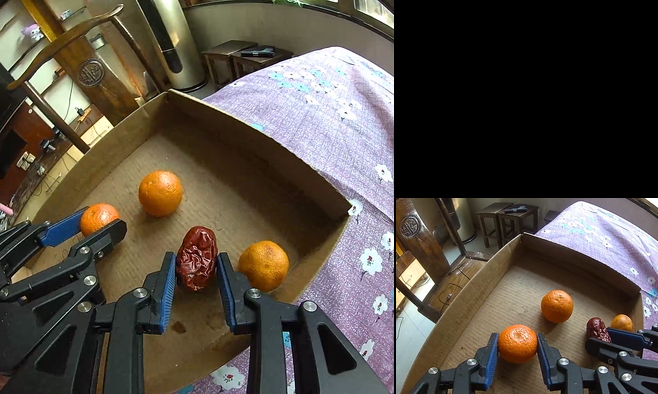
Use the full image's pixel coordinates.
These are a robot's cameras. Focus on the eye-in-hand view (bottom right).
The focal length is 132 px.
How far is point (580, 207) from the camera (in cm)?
35.9
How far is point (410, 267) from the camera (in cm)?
100.4
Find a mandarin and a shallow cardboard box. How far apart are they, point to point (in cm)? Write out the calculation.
Mandarin: at (517, 343), depth: about 10.2 cm
Shallow cardboard box: at (484, 286), depth: about 15.1 cm
Offset in the image plane: about 6.5 cm
Depth offset = 15.1 - 10.2 = 4.9 cm
Straight-line distance = sqrt(offset in the image plane^2 + depth offset^2) = sqrt(6.5^2 + 4.9^2) = 8.1 cm
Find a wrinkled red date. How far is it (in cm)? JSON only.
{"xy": [596, 328], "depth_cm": 12.0}
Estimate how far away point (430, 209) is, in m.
1.095
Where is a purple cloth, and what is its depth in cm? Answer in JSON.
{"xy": [604, 239], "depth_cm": 25.6}
